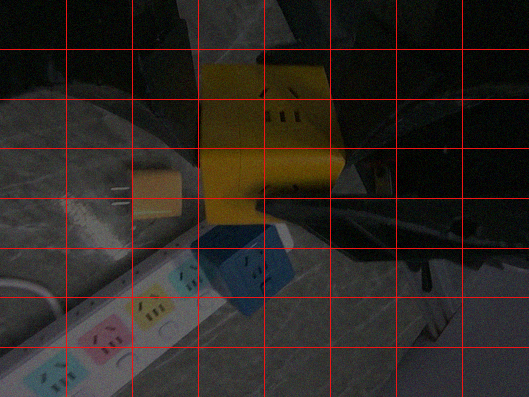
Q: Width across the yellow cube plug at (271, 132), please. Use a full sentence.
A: To fit around the yellow cube plug at (271, 132), the fingers should spread 6 cm.
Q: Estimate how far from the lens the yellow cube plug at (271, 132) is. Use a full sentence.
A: The yellow cube plug at (271, 132) appears at a camera distance of 13 cm.
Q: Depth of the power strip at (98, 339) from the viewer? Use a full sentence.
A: The picture puts the power strip at (98, 339) at a depth of 26 cm.
